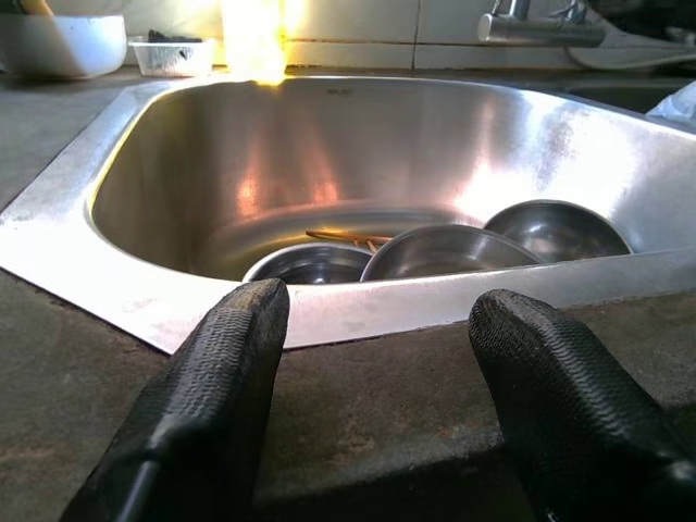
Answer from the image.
The camera sees the spot at pixel (616, 276) at a depth of 146 mm.
The spot at pixel (574, 322) and the spot at pixel (219, 103) differ in depth, and the closer of them is the spot at pixel (574, 322).
The camera's distance to the spot at pixel (631, 404) comes out to 60 mm.
The depth of the spot at pixel (160, 140) is 378 mm.
The spot at pixel (54, 450) has a depth from the camera of 81 mm.
The spot at pixel (149, 126) has a depth from the camera of 355 mm.
The 3D distance between the spot at pixel (160, 140) and the spot at pixel (219, 103) comes to 130 mm.
Straight-line distance, the spot at pixel (631, 404) to the spot at pixel (574, 322): 20 mm.
